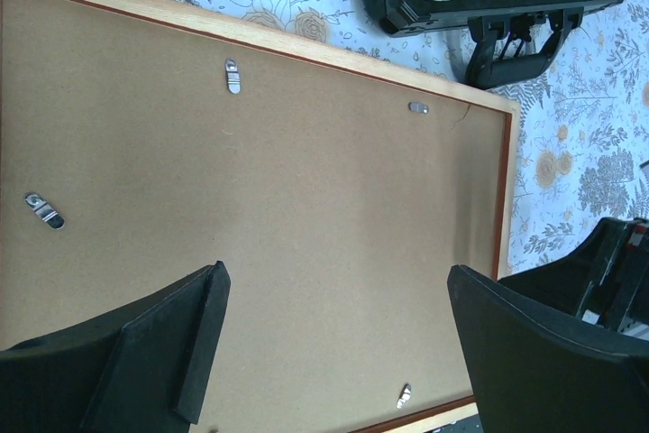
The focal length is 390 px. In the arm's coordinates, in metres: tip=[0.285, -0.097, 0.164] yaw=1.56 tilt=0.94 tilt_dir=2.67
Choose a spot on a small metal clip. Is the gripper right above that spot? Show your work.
Small metal clip: pixel (37, 203)
Where the gripper would land: (231, 234)
Offset right in the picture ≈ -0.111 m
Offset up in the picture ≈ 0.023 m
Picture right, in the arm's axes = (cos(yaw), sin(yaw)) = (cos(1.56), sin(1.56)) = (0.011, 1.000)
Picture up, in the arm's axes = (-sin(yaw), cos(yaw)) = (-1.000, 0.011)
Move = offset right × picture right + offset up × picture up = -0.111 × (0.011, 1.000) + 0.023 × (-1.000, 0.011) = (-0.024, -0.111) m
Target = tip + move = (0.285, -0.097) + (-0.024, -0.111) = (0.261, -0.208) m
Distance to move = √((-0.024)² + (-0.111)²) = 0.114 m
Lined up (within 0.02 m)? 0.114 ≥ 0.02, so no
